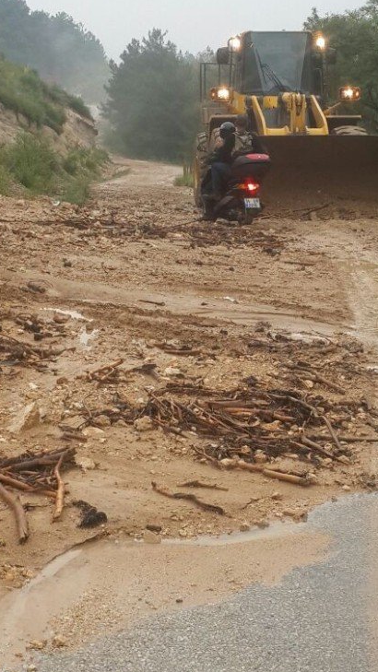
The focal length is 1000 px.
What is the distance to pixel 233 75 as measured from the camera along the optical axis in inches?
762

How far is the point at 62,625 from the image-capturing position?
3.49 metres

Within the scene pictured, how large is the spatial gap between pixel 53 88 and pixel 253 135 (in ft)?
114

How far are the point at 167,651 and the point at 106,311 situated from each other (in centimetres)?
525

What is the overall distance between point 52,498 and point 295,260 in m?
7.45

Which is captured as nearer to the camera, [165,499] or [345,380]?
[165,499]

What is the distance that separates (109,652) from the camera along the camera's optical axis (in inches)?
129

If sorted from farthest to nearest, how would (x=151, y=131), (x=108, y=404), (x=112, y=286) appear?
1. (x=151, y=131)
2. (x=112, y=286)
3. (x=108, y=404)

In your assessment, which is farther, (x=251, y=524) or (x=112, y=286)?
(x=112, y=286)

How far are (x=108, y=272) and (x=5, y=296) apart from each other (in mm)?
1787

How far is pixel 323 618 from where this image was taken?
138 inches

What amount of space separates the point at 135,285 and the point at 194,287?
22.3 inches

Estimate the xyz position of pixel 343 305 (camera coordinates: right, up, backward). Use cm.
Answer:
(140, 28, -914)

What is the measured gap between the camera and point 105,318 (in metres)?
8.10

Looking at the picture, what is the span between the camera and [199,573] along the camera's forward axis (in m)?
3.93

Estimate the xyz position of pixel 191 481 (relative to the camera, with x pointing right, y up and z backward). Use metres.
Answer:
(0.01, -0.71, -4.86)

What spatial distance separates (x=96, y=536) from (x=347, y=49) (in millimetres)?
26543

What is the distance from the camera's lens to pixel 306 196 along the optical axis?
55.0 ft

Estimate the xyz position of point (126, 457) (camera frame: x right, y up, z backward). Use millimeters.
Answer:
(-320, -626, -5146)

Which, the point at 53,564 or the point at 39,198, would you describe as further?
the point at 39,198

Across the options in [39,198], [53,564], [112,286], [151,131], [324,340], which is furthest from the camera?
[151,131]

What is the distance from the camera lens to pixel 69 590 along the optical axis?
12.4ft

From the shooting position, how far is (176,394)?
6090 millimetres
